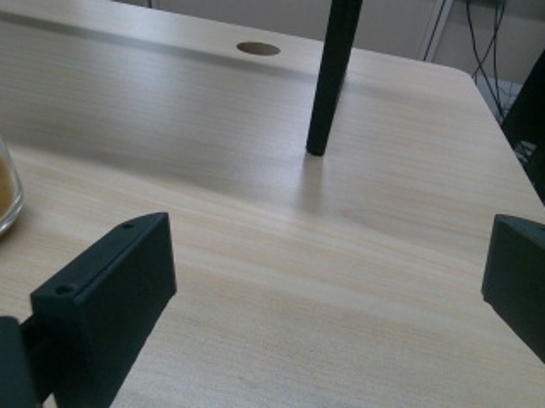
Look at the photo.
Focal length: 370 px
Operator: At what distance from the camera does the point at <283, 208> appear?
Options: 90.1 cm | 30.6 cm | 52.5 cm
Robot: 30.6 cm
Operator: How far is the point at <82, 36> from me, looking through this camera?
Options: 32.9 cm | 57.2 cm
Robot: 57.2 cm
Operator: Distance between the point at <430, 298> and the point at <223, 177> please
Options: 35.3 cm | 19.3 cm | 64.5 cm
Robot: 19.3 cm
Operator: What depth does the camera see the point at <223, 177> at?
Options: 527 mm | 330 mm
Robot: 330 mm
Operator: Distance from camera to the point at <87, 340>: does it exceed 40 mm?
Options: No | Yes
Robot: Yes
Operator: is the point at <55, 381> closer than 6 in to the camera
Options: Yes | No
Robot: Yes
